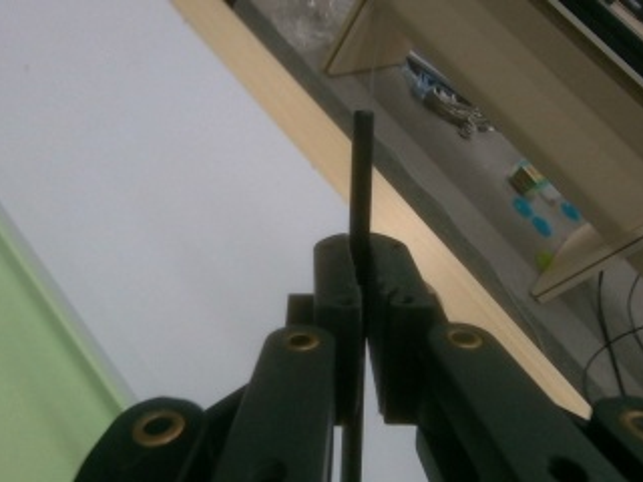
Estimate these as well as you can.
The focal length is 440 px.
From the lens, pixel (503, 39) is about 1220 mm away.
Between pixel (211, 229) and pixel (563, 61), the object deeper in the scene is pixel (563, 61).
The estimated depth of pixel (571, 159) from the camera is 1209 mm.
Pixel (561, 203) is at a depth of 1690 mm.
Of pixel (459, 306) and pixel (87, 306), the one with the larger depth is pixel (459, 306).
